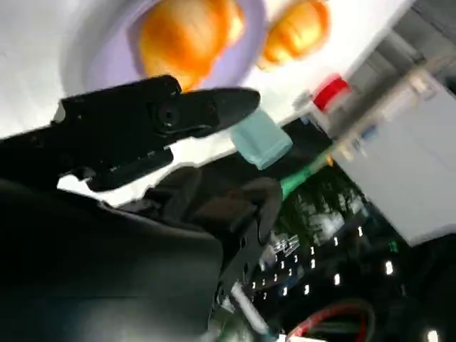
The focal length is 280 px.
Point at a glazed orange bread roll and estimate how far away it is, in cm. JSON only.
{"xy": [186, 33], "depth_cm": 21.0}
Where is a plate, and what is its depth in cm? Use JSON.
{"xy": [116, 65], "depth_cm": 23.2}
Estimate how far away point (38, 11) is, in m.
0.17
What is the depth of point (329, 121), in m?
1.92
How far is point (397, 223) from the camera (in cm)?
228.0
